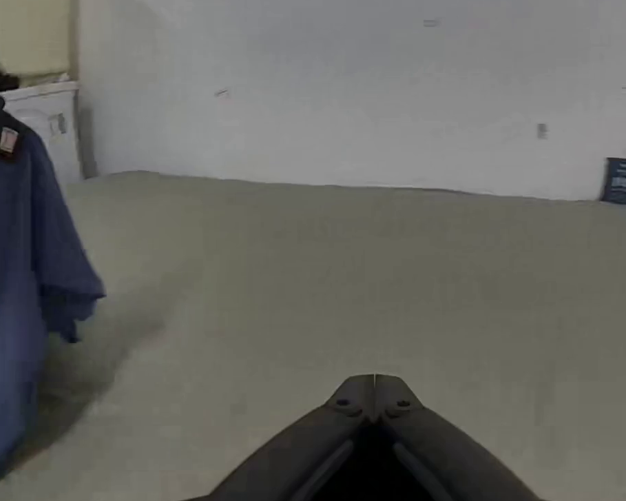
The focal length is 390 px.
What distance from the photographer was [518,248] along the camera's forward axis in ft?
2.101

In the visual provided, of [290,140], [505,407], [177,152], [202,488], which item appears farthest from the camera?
[177,152]

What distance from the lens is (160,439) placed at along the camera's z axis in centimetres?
32.6

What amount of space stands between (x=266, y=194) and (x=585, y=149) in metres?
0.910

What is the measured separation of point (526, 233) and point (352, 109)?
1.996 feet

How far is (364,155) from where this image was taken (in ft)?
3.615

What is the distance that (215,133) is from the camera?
1224mm

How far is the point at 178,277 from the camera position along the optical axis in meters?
0.605

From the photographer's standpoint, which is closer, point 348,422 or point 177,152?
point 348,422

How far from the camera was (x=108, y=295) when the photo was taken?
0.552 meters

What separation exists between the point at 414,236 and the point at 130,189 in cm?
84.6

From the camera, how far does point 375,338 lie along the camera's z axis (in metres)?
0.452

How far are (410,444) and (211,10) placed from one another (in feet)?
4.292

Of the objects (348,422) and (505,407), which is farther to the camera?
(505,407)

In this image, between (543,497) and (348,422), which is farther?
(543,497)

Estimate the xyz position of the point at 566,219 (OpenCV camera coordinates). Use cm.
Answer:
(57.3, -6.0, 76.1)

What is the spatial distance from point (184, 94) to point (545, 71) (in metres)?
1.121

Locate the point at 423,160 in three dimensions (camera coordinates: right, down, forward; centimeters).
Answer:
(31.0, -25.3, 105.6)

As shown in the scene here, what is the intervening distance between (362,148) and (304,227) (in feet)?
1.379

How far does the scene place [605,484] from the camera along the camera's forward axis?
22.6cm

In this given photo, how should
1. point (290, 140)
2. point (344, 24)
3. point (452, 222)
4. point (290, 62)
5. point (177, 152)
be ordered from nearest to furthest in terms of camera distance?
point (452, 222) < point (344, 24) < point (290, 62) < point (290, 140) < point (177, 152)

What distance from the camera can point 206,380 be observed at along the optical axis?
398mm

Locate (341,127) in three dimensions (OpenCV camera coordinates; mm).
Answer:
(76, -355, 1089)
